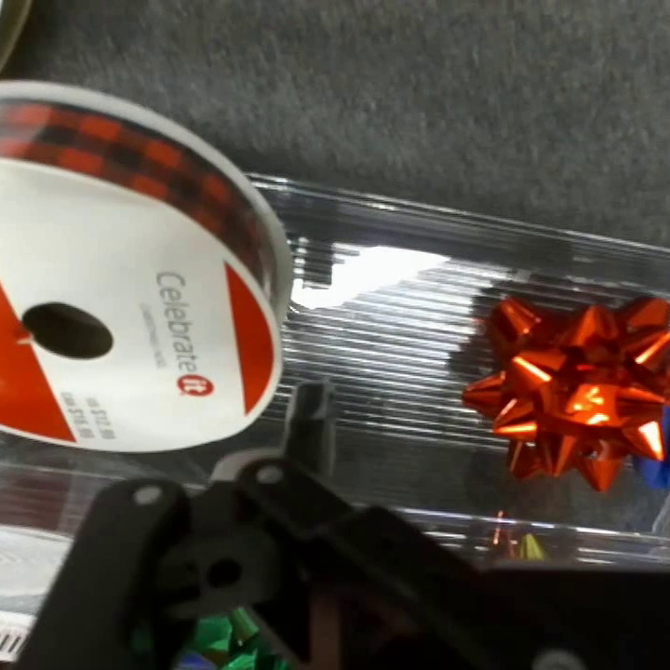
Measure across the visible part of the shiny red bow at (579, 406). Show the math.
Physical span ≈ 5.0 cm
Endpoints: (579, 309), (580, 475)
Span in the image = sqrt((580 - 579)^2 + (475 - 309)^2) = 166 px
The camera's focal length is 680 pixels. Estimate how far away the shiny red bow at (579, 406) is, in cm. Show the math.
Distance from the camera = focal length * physical span / span in the image = 680 * 5.0 / 166 = 20.5 cm
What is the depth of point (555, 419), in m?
0.191
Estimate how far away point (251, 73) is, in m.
0.177
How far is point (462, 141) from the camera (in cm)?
18.9
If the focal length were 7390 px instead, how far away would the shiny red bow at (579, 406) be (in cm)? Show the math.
Distance from the camera = focal length * physical span / span in the image = 7390 * 5.0 / 166 = 222.6 cm
